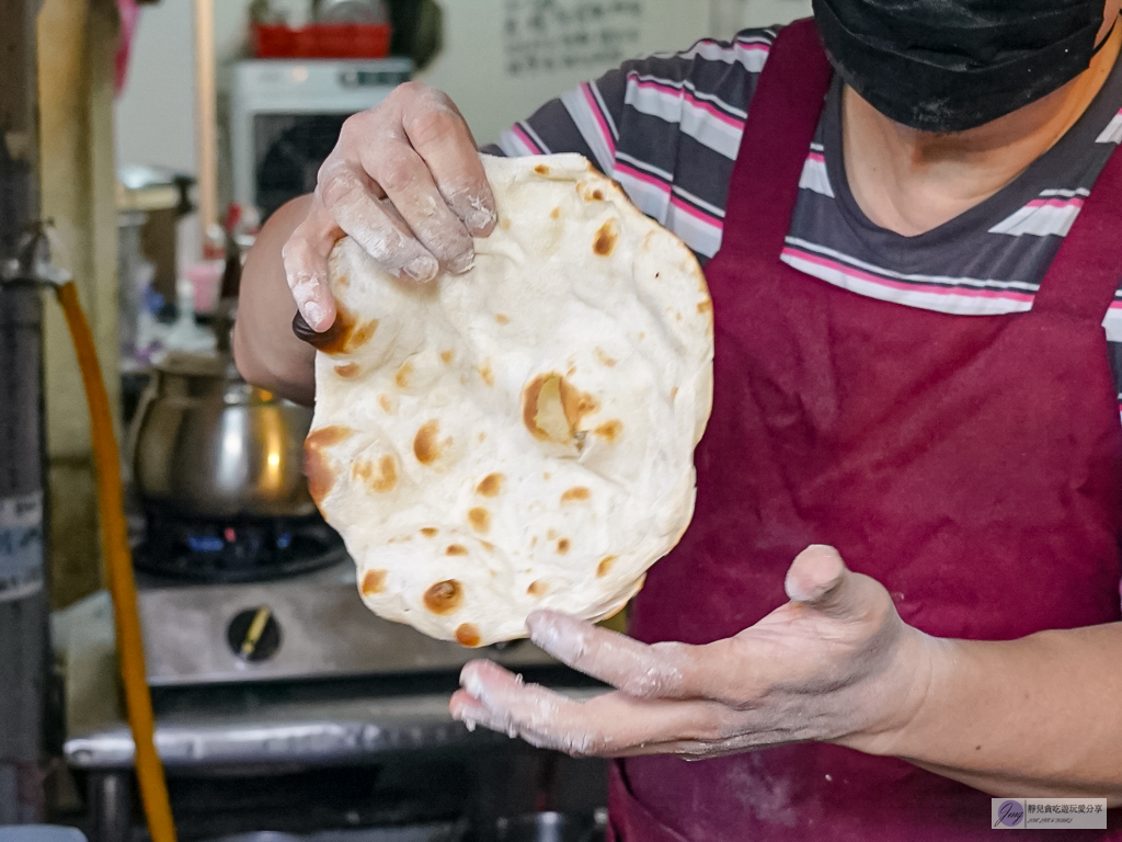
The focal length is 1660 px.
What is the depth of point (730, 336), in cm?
128.2
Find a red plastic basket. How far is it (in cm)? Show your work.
Location: (322, 41)
Edge pixels: (253, 42), (388, 41)
Size in the image = sqrt((388 - 253)^2 + (42 - 41)^2) = 135 px
Physical size: about 20.8 cm
Depth = focal length * physical size / size in the image = 1660 * 20.8 / 135 = 255.8 cm
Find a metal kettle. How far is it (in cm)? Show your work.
Location: (217, 442)
Edge pixels: (145, 390), (313, 508)
Size in the image = sqrt((313 - 145)^2 + (508 - 390)^2) = 205 px
Physical size: about 19.4 cm
Depth = focal length * physical size / size in the image = 1660 * 19.4 / 205 = 157.1 cm
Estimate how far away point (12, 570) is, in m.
1.443
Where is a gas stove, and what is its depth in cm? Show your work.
Location: (275, 610)
Edge pixels: (137, 579), (548, 663)
Size in the image = sqrt((548 - 137)^2 + (663 - 579)^2) = 419 px
Physical size: about 38.5 cm
Depth = focal length * physical size / size in the image = 1660 * 38.5 / 419 = 152.5 cm
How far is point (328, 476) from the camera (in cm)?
121.6
